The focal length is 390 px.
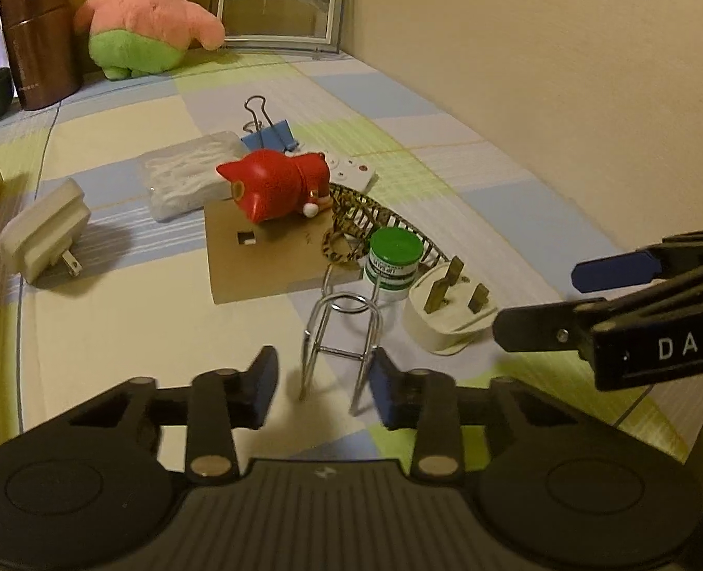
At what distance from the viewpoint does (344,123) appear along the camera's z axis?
38.0 centimetres

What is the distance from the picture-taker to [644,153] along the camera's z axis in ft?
0.820

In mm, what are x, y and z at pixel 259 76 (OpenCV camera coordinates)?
(-121, -281, 457)

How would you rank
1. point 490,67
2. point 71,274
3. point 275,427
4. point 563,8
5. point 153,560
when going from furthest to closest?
1. point 490,67
2. point 563,8
3. point 71,274
4. point 275,427
5. point 153,560

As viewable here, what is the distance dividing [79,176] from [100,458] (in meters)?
0.324

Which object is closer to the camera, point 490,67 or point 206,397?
point 206,397

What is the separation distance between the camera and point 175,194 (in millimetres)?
244

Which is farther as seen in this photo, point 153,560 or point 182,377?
point 182,377

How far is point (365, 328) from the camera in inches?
8.39

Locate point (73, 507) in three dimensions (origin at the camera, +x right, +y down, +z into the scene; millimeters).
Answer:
(-42, 36, 41)

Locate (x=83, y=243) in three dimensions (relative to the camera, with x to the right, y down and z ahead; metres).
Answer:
(-0.188, -0.027, 0.226)

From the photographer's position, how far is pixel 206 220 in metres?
0.246

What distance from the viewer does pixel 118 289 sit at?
0.676 feet

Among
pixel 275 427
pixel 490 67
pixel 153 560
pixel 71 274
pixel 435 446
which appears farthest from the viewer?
pixel 490 67

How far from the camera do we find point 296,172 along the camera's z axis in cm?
23.4

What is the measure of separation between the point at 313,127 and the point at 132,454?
1.186ft

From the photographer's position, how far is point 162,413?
88 mm

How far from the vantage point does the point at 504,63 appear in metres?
0.342

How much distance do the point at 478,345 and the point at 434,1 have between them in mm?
420

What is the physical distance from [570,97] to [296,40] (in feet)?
1.377

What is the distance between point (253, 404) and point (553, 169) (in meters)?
0.369

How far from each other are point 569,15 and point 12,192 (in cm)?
55.4

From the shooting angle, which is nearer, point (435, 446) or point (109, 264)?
point (435, 446)
